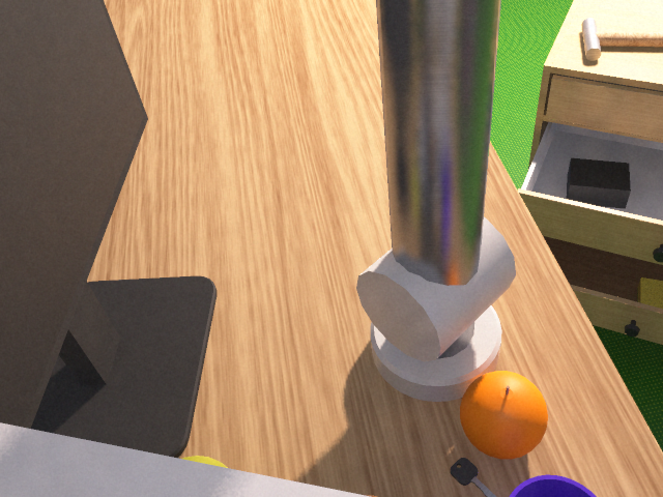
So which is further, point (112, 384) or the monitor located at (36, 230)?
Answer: Point (112, 384)
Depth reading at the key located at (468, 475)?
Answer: 54.0 cm
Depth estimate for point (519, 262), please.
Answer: 69.9 cm
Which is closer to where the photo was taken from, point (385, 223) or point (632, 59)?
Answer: Point (385, 223)
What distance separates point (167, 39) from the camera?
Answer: 112.9 cm
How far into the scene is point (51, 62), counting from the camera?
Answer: 54.7 cm
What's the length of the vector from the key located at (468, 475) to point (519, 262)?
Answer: 25.5 cm
